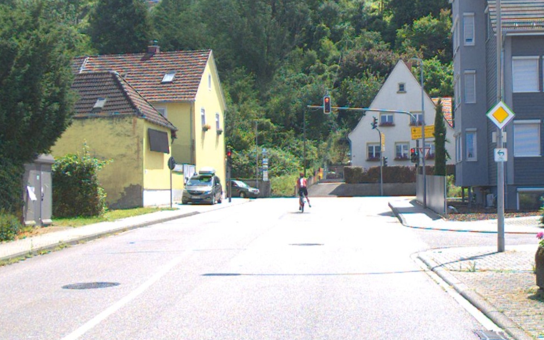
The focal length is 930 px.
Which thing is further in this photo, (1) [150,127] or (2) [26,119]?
(1) [150,127]

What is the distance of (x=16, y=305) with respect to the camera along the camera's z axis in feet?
40.0

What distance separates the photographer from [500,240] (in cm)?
2278

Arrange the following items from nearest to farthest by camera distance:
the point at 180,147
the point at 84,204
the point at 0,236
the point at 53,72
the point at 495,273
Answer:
1. the point at 495,273
2. the point at 0,236
3. the point at 53,72
4. the point at 84,204
5. the point at 180,147

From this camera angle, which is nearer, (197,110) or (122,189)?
(122,189)

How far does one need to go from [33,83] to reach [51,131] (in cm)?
191

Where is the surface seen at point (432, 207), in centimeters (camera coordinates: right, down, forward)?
(694, 156, 3986)

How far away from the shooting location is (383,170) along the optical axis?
78.4m

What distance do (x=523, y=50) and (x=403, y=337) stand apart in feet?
106

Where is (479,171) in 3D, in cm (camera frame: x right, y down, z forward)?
(990, 8, 4358)

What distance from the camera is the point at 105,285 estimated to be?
1431cm

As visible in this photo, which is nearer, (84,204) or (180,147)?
(84,204)

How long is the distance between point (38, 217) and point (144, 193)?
19.5 m

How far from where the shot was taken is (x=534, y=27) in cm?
3870

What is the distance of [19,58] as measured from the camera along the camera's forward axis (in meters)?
25.3

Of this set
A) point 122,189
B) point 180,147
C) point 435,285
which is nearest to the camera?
point 435,285

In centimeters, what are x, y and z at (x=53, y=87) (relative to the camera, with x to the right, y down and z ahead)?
(-613, -221, 2662)

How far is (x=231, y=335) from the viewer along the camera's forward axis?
923 cm

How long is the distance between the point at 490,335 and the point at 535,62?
32.0m

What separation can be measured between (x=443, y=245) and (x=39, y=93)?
1178cm

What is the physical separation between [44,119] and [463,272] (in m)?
15.0

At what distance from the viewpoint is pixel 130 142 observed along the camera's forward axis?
161ft

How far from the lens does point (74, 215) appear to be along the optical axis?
33.8 meters
